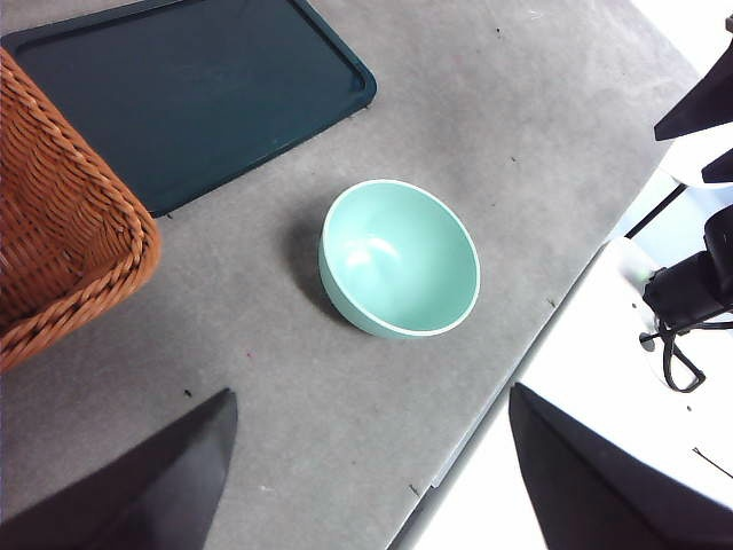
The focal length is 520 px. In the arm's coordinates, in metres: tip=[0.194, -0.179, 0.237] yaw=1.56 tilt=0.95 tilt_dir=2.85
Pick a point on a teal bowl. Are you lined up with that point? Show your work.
Teal bowl: at (399, 259)
Going straight down, the gripper lands at: (242, 514)
Error right in the image: about 0.100 m
Error up in the image: about 0.190 m
Image right, in the arm's axes = (cos(yaw), sin(yaw)) = (cos(1.56), sin(1.56)) = (0.011, 1.000)
Image up, in the arm's axes = (-sin(yaw), cos(yaw)) = (-1.000, 0.011)
Move = error right * image right + error up * image up = 0.100 * (0.011, 1.000) + 0.190 * (-1.000, 0.011) = (-0.189, 0.102) m
New position = tip + move = (0.194, -0.179) + (-0.189, 0.102) = (0.005, -0.077) m
Distance to move = sqrt((-0.189)^2 + 0.102^2) = 0.215 m
Lined up (within 0.02 m)? 0.215 >= 0.02, so no
